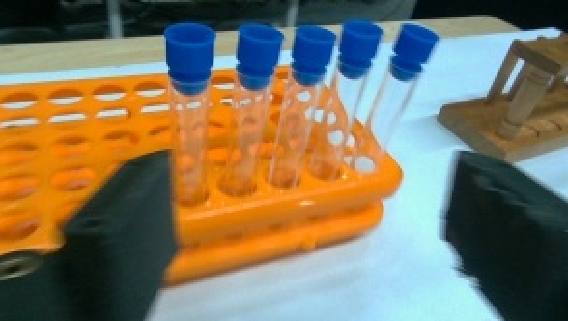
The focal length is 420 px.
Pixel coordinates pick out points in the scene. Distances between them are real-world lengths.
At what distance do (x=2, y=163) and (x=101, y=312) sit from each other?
0.152m

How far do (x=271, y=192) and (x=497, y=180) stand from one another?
0.395 feet

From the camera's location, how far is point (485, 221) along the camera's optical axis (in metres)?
0.081

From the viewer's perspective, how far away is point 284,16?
1878 millimetres

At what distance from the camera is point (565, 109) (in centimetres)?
38.1

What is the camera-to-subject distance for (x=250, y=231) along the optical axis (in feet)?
0.629

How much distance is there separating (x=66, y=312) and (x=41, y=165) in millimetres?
142

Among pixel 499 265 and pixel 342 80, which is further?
pixel 342 80

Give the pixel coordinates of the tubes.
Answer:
(298, 97)

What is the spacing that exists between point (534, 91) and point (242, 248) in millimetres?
237

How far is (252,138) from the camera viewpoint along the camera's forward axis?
0.168m

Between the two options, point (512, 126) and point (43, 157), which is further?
point (512, 126)

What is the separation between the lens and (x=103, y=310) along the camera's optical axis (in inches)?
2.67

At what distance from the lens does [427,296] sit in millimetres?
219

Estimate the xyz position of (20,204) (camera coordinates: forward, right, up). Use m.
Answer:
(0.165, -0.106, -0.017)

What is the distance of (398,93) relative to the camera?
0.186 m

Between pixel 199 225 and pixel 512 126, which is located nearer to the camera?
pixel 199 225

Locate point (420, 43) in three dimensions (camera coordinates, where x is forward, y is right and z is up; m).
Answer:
(0.168, 0.054, 0.046)
